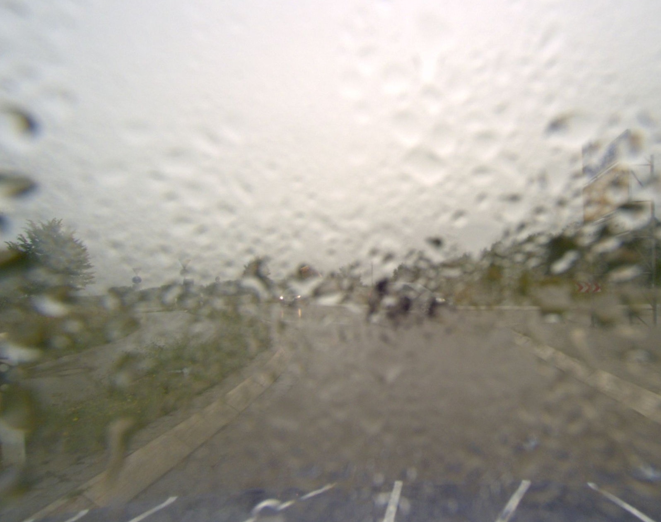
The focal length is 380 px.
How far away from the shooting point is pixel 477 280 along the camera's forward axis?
2371 centimetres

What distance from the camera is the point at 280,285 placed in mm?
54064

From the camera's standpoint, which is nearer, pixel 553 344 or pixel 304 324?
pixel 553 344

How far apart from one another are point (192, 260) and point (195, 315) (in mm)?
12795

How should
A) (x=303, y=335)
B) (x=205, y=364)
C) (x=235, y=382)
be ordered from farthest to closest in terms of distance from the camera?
1. (x=303, y=335)
2. (x=205, y=364)
3. (x=235, y=382)

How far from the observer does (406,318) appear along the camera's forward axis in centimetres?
1565

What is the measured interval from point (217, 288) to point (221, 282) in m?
0.75

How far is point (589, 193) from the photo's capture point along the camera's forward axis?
8.69 m

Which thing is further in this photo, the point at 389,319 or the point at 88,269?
the point at 88,269

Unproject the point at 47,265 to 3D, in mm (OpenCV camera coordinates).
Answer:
(-17730, 510, 28311)

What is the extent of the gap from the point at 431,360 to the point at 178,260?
88.2ft

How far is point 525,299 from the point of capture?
18.7 metres

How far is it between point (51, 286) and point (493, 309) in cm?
2687

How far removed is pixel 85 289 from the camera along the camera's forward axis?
29.3 meters

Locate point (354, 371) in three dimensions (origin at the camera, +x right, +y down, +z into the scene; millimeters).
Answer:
(497, 2083, 6990)

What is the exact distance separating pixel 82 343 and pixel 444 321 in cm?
1083

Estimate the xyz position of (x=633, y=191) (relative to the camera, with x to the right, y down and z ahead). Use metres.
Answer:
(6.00, -1.41, 6.62)

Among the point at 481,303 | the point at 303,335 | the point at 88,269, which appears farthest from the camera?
the point at 88,269

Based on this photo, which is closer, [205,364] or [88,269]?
[205,364]

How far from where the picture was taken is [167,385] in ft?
18.9

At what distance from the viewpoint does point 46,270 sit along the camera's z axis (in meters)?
26.6

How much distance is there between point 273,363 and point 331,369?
117 cm

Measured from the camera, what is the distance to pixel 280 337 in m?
11.0
